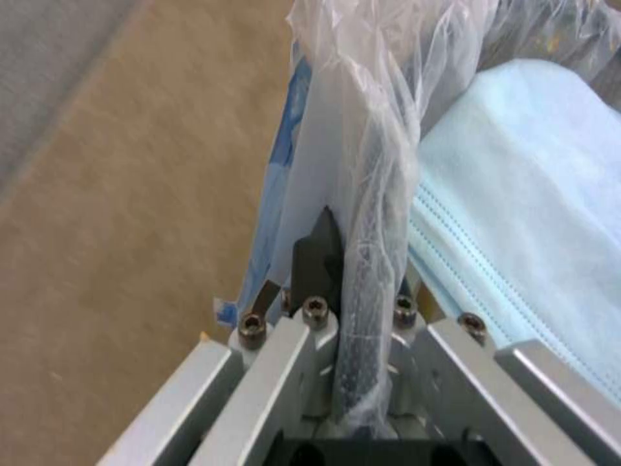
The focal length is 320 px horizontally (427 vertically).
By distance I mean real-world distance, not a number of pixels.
- pixel column 180, row 309 to pixel column 140, row 358 straight line: 6.9 cm
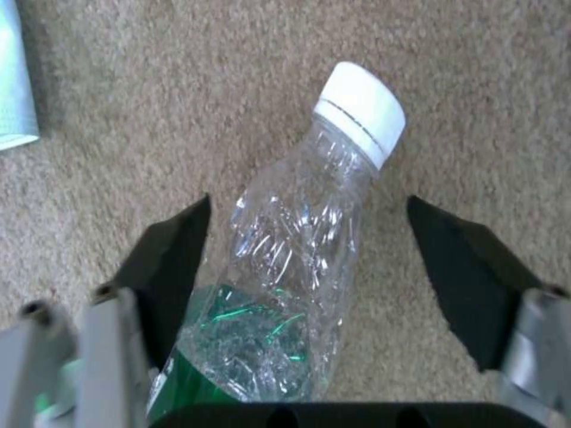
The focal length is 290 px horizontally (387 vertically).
- pixel column 260, row 166 to pixel column 369, row 139 straight line: 5.9 cm
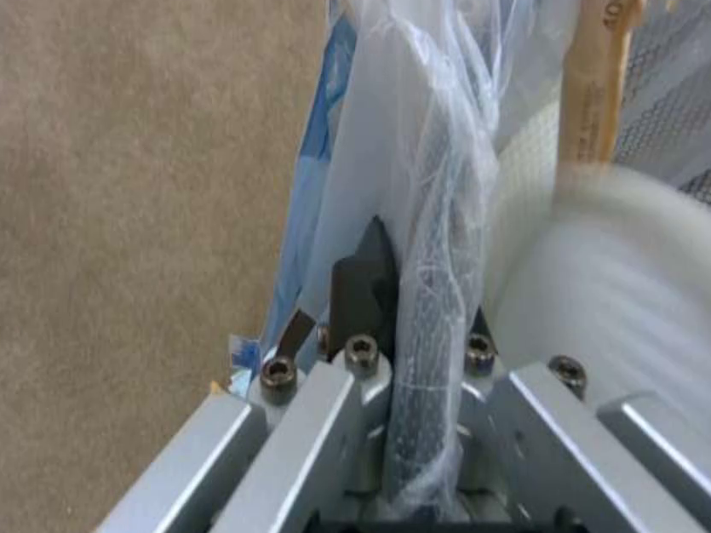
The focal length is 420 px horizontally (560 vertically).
- pixel column 234, row 111 to pixel column 88, row 51 straight line: 17.3 cm
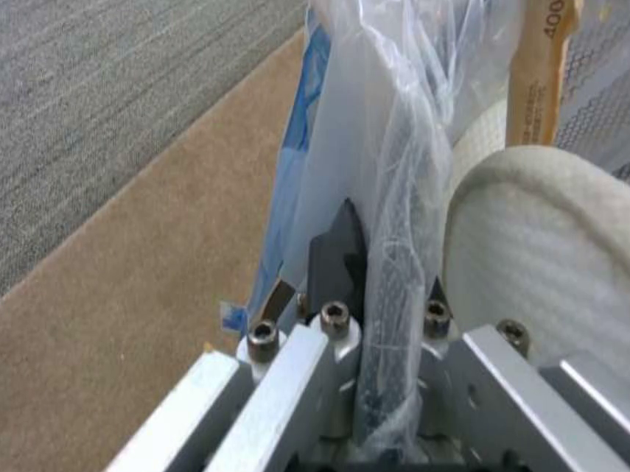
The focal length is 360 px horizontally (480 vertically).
- pixel column 156, row 335 to pixel column 191, row 141 straight line: 26.9 cm
